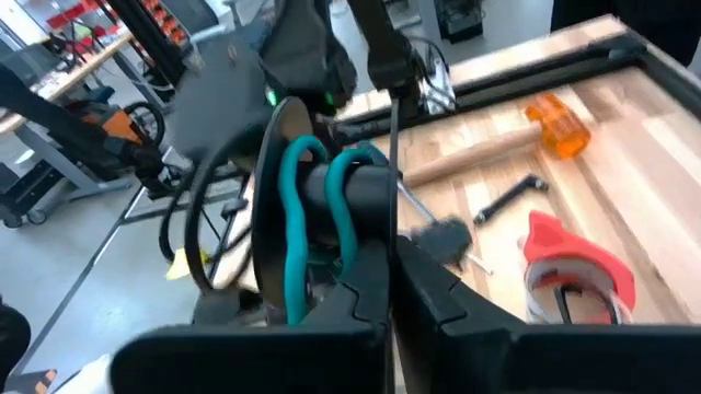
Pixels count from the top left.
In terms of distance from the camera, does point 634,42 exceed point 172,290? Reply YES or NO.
NO

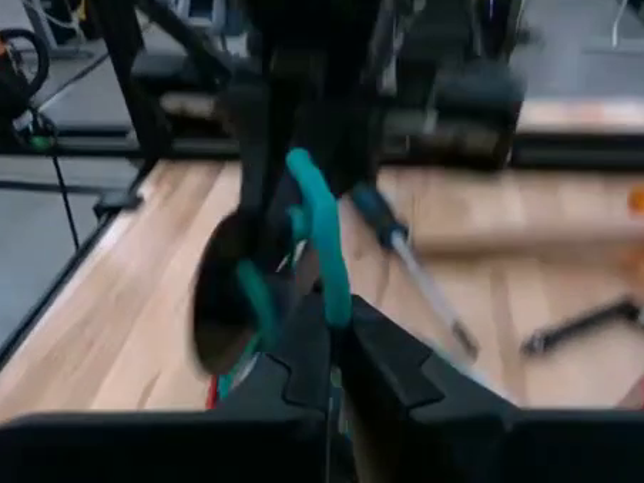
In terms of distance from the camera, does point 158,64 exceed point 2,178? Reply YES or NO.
NO

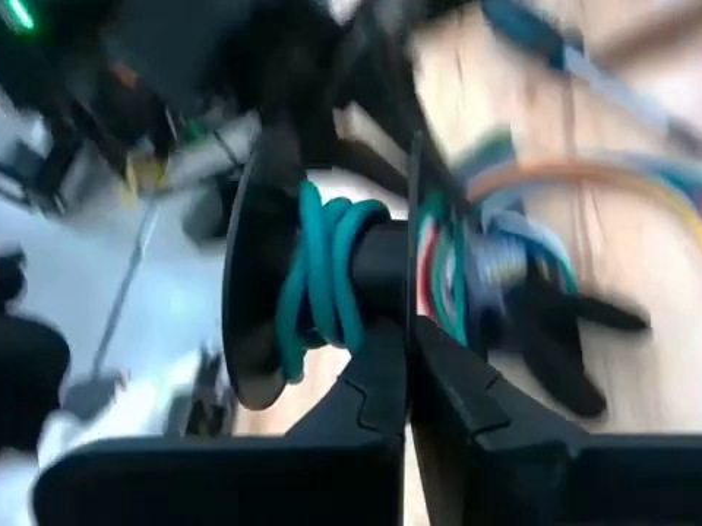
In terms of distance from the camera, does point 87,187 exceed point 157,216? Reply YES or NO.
YES

